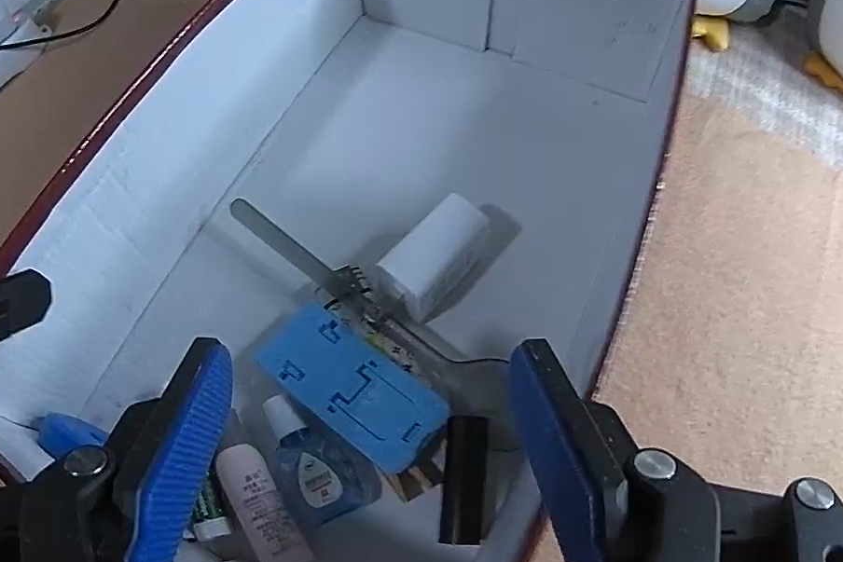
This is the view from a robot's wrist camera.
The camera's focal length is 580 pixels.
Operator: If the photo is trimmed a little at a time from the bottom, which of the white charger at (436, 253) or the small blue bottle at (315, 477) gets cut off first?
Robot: The small blue bottle
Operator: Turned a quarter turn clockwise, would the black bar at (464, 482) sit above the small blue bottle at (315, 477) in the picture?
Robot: No
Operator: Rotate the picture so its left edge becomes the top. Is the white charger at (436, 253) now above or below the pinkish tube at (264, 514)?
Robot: Below
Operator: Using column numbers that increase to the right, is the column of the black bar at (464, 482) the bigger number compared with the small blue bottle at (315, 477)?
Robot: Yes
